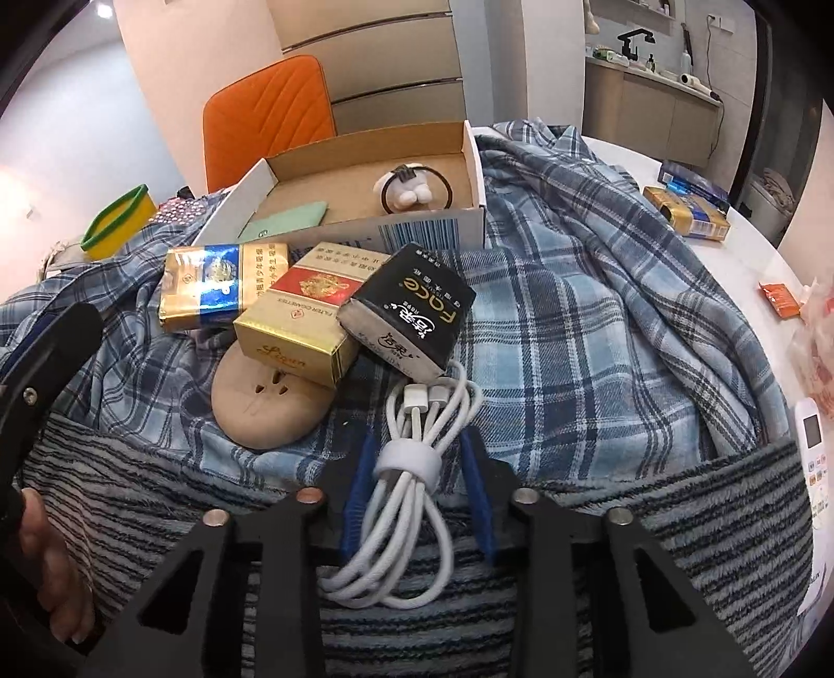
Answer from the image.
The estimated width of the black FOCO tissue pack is 4.7 cm.
